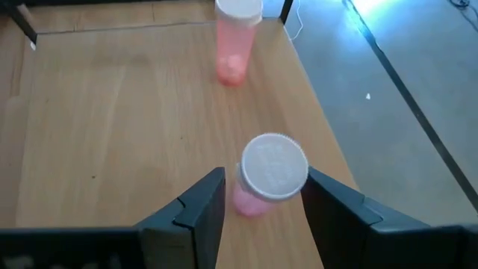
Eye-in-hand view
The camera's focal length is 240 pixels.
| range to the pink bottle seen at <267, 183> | 9 cm |
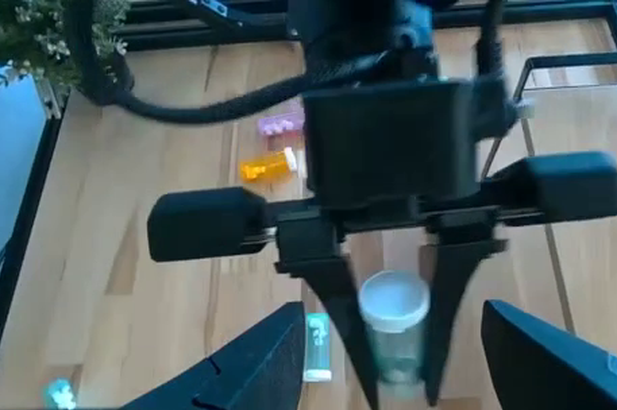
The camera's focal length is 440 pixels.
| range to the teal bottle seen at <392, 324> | 18 cm |
